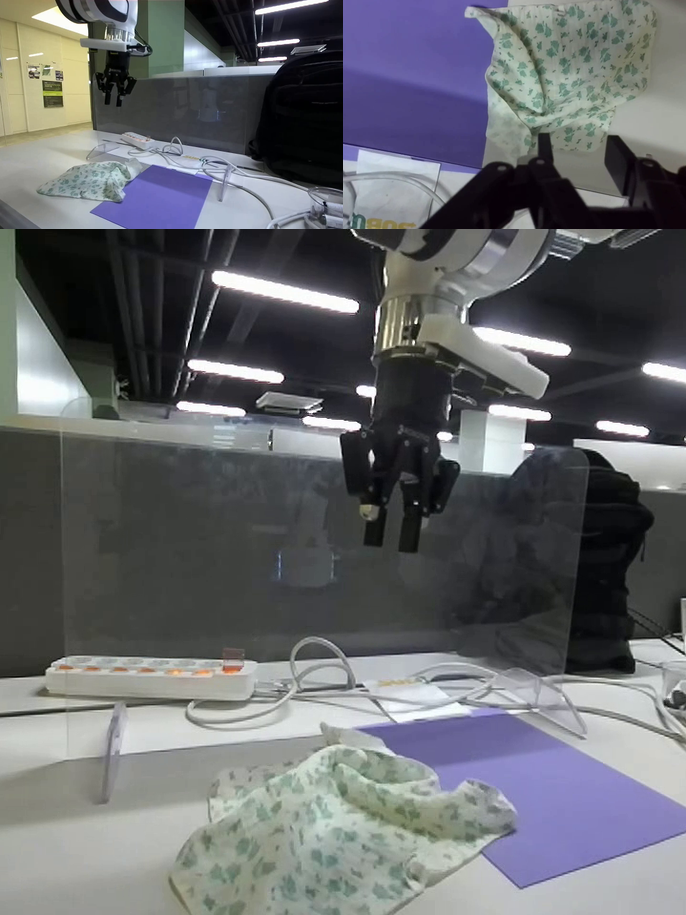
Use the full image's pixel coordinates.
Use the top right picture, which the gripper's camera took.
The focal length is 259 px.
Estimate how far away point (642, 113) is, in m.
0.469
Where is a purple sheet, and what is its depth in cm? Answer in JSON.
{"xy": [394, 45], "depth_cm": 38.0}
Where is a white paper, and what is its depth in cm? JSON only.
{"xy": [394, 191], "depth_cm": 43.8}
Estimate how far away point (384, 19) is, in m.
0.367
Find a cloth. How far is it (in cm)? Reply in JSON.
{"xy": [577, 64], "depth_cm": 41.9}
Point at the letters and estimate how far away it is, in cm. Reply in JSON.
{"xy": [382, 224], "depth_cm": 45.1}
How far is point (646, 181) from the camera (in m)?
0.104
